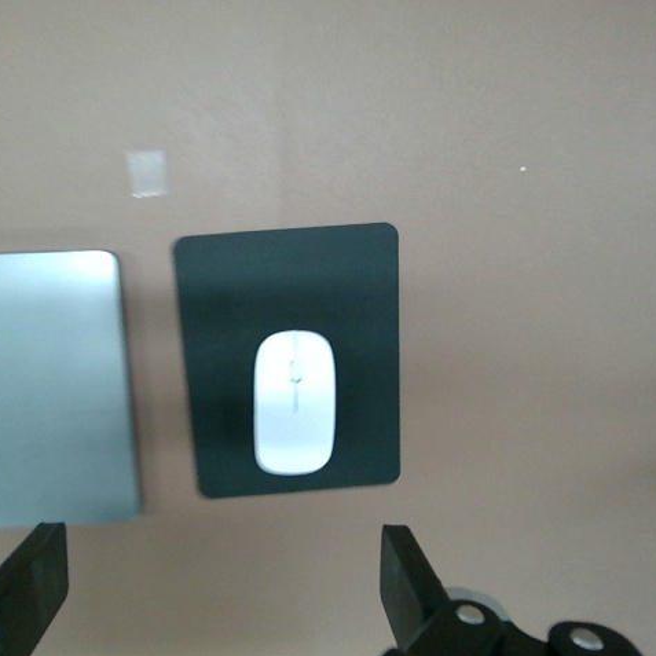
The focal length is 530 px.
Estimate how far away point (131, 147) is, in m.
0.362
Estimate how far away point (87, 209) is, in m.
0.370
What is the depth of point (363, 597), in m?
0.455
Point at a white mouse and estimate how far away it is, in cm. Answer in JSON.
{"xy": [296, 388], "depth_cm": 39.9}
